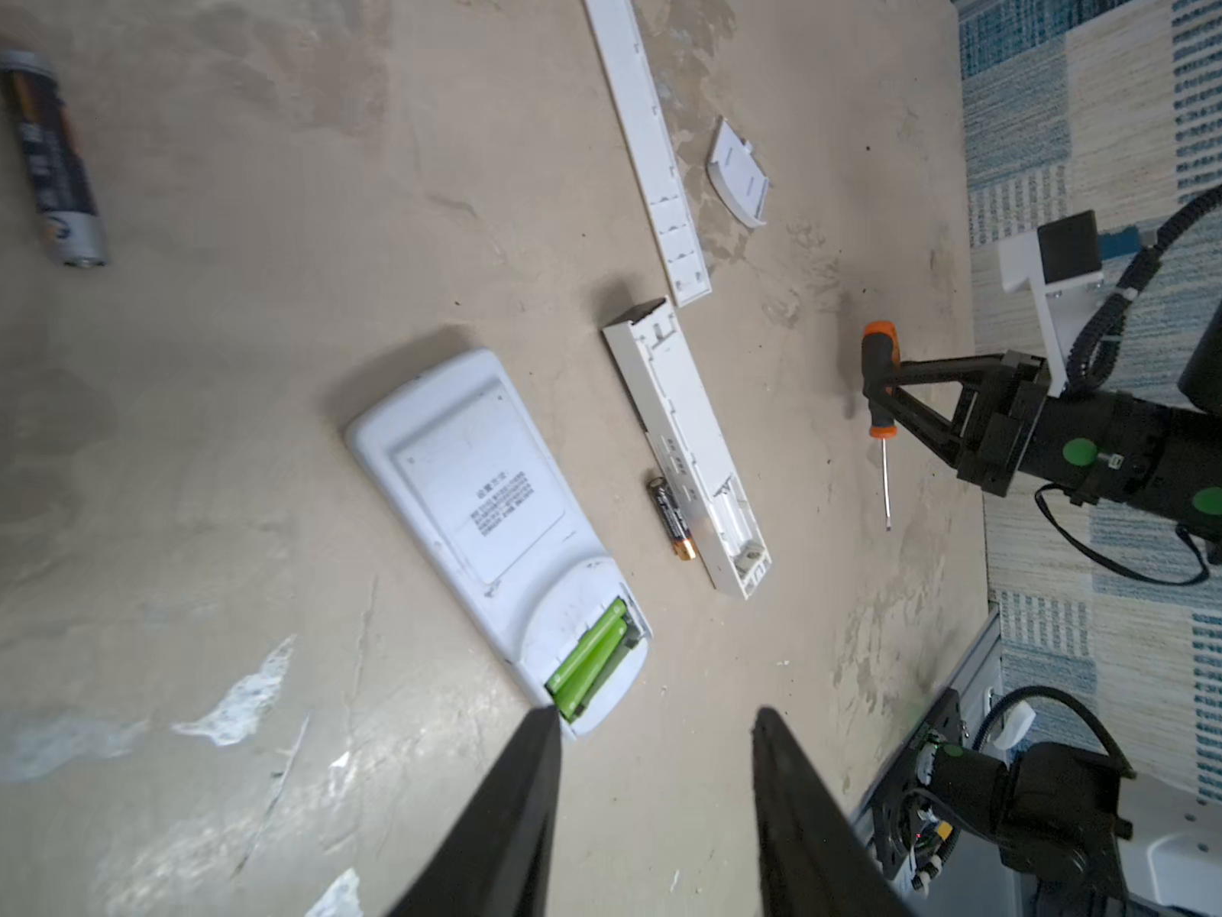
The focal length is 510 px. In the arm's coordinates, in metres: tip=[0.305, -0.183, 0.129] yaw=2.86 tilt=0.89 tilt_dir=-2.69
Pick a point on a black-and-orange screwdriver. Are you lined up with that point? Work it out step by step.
Black-and-orange screwdriver: at (877, 345)
Going straight down, the gripper lands at: (416, 621)
Gap right in the picture ≈ 0.292 m
Gap up in the picture ≈ 0.138 m
Picture right, in the arm's axes = (cos(yaw), sin(yaw)) = (cos(2.86), sin(2.86)) = (-0.961, 0.278)
Picture up, in the arm's axes = (-sin(yaw), cos(yaw)) = (-0.278, -0.961)
Move = gap right × picture right + gap up × picture up = 0.292 × (-0.961, 0.278) + 0.138 × (-0.278, -0.961) = (-0.319, -0.051) m
Goal = tip + move = (0.305, -0.183) + (-0.319, -0.051) = (-0.014, -0.234) m
Distance to move = √((-0.319)² + (-0.051)²) = 0.323 m
Lined up (within 0.02 m)? 0.323 ≥ 0.02, so no
